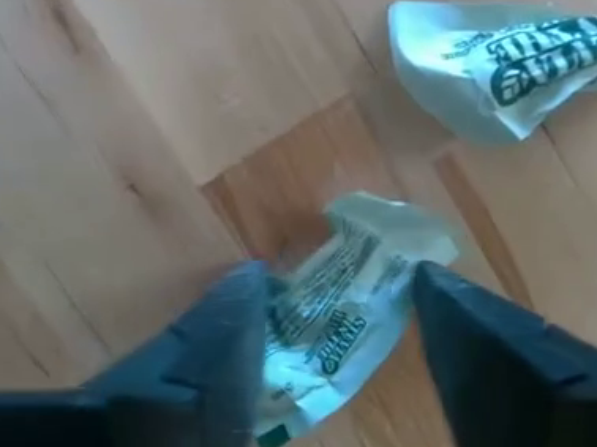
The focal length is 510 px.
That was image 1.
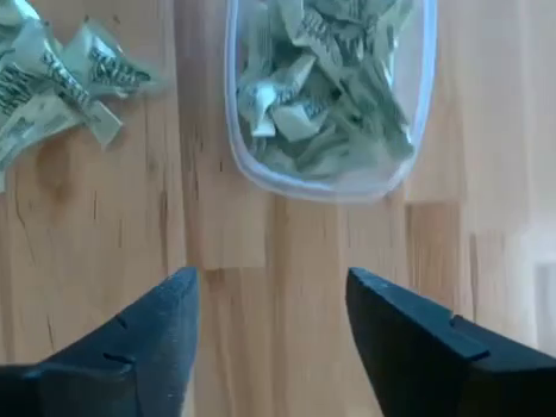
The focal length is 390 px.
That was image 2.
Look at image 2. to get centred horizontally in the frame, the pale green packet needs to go right.
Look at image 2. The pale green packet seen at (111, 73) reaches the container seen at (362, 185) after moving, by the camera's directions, 12.2 cm right, 5.6 cm down and 0.7 cm back.
